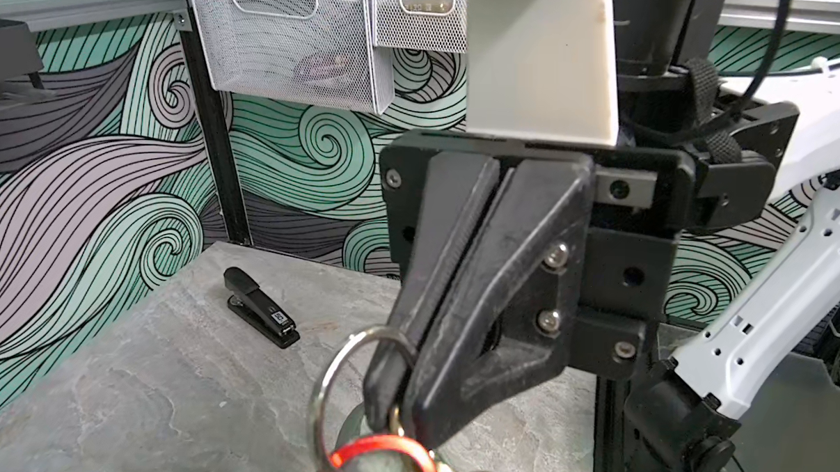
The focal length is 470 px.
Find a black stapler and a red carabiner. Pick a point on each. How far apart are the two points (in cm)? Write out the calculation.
Black stapler: at (249, 302), depth: about 68.1 cm
Red carabiner: at (384, 441), depth: about 9.9 cm
Gap across the image: about 26.3 cm
Depth gap = 68.1 - 9.9 = 58.2 cm
Total distance = sqrt(gap across the image^2 + depth gap^2) = sqrt(26.3^2 + 58.2^2) = 63.9 cm
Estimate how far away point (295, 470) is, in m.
0.523
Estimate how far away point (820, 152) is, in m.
0.282
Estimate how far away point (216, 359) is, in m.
0.651
